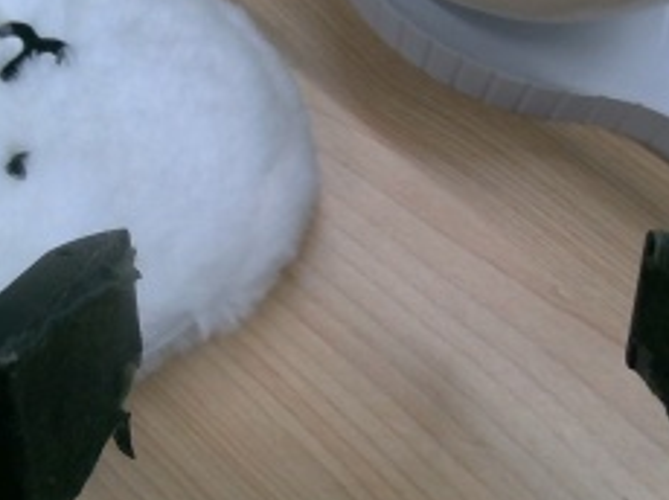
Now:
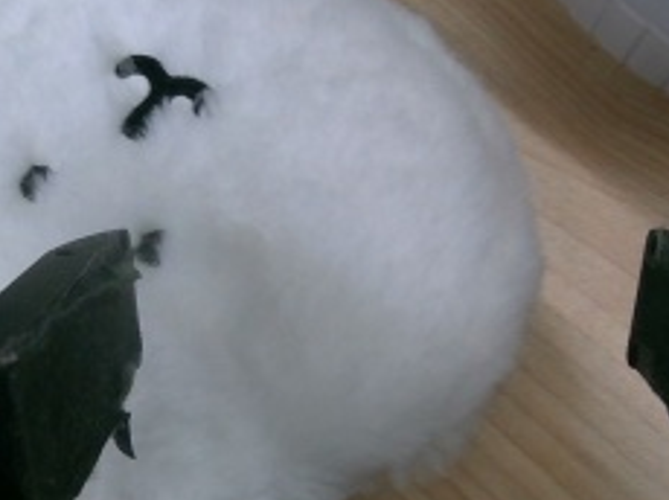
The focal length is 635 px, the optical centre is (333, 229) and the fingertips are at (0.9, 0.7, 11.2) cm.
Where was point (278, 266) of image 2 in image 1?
[116, 169]
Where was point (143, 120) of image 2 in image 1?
[16, 67]
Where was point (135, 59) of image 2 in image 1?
[12, 24]
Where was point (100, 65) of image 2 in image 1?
out of view
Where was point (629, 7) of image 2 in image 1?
[391, 6]
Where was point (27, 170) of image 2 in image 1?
out of view
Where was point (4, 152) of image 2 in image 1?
out of view
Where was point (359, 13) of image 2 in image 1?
out of view
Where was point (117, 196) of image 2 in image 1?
out of view
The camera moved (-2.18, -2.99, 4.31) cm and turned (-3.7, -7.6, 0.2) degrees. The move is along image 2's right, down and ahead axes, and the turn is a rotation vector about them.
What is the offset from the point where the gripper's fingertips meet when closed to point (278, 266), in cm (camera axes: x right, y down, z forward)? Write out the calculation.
In image 1: (116, 169)
Lens distortion: small
With the camera's turn undone = (116, 169) rotated by (3.7, 7.6, -0.2) degrees = (205, 131)
Shift in y = 131 - 266 = -135 px
Pixels from centre = 131 - 229 = -98 px
Depth = (focal length * move down - pixels from centre * move ahead) / shift = (635 * (-2.99) - (-98) * 4.31) / (-135) = (-1898.65 - (-422.38)) / (-135) = -1476.27 / (-135) = 10.9 cm
Right of the camera = (x - centre x) * depth / focal length = (278 - 333) * 10.9 / 635 = -0.9 cm
Down from the camera = (y - centre y) * depth / focal length = (266 - 229) * 10.9 / 635 = 0.6 cm
Offset = (right, down, depth) - fingertips = (-0.9, 0.6, 10.9) - (0.9, 0.7, 11.2) = (-1.8, -0.1, -0.3) cm
Between the fingers? yes
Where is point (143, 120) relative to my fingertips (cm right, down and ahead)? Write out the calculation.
In image 1: (16, 67)
Lens distortion: small
With the camera's turn undone = (16, 67) rotated by (3.7, 7.6, -0.2) degrees = (110, 34)
Shift in y = 34 - 120 = -86 px
Pixels from centre = 34 - 229 = -195 px
Depth = (focal length * move down - pixels from centre * move ahead) / shift = (635 * (-2.99) - (-195) * 4.31) / (-86) = (-1898.65 - (-840.45)) / (-86) = -1058.2 / (-86) = 12.3 cm
Right of the camera = (x - centre x) * depth / focal length = (143 - 333) * 12.3 / 635 = -3.7 cm
Down from the camera = (y - centre y) * depth / focal length = (120 - 229) * 12.3 / 635 = -2.1 cm
Offset = (right, down, depth) - fingertips = (-3.7, -2.1, 12.3) - (0.9, 0.7, 11.2) = (-4.6, -2.8, 1.1) cm
Between the fingers? no
